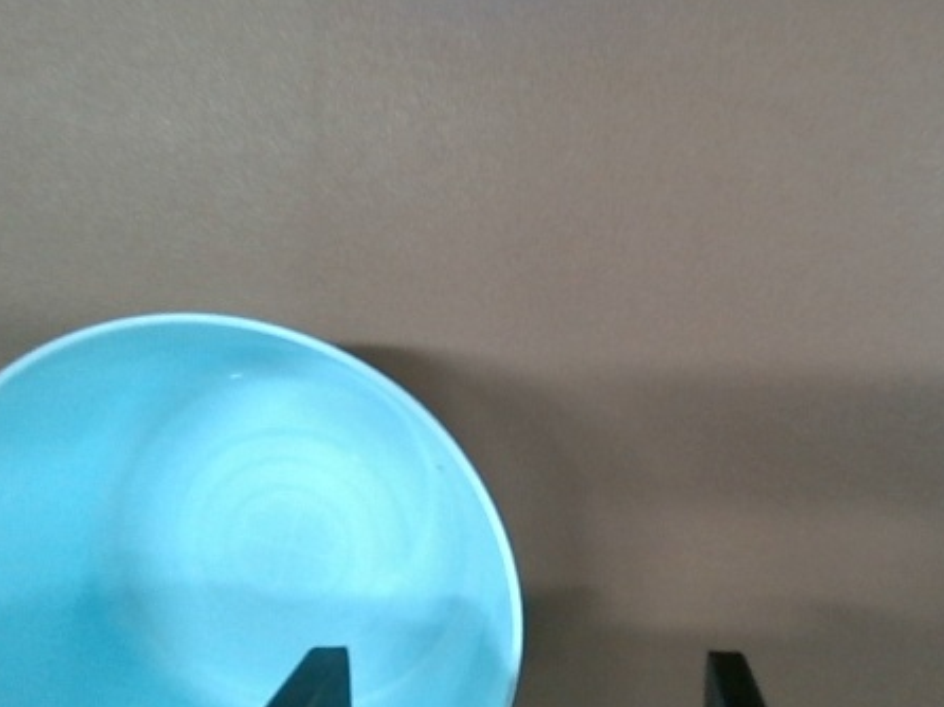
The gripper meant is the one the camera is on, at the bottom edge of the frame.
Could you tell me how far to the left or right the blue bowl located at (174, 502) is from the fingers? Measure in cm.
Best guess: 8.5 centimetres left.
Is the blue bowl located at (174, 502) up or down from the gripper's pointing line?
Move the gripper up.
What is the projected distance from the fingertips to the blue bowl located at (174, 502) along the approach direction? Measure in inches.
It's 1.2 inches.
